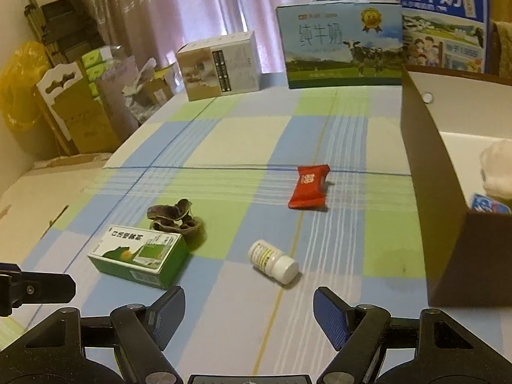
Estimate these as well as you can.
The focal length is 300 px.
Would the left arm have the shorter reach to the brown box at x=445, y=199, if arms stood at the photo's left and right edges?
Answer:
No
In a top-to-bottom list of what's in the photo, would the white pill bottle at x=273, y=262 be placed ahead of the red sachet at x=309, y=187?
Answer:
No
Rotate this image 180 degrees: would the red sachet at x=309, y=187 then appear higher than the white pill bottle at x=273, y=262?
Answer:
No
